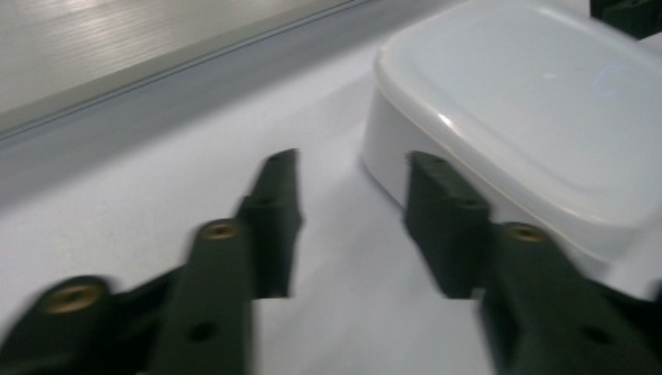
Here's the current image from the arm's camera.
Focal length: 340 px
[request] What is the distance between the camera and the spot at (309, 361)? I need it in cm. Number only.
[reply] 12.7
[request] What is the distance between the camera and the spot at (66, 132)? I need it in cm. Number only.
[reply] 17.5
[request] What is the distance between the camera and the spot at (483, 352)? I need it in cm. Number only.
[reply] 13.5
[request] What is the distance between the camera and the spot at (366, 286)? I need it in cm. Number only.
[reply] 14.6
[request] What is the distance between the camera and the spot at (236, 17)? I need it in cm. Number only.
[reply] 22.3
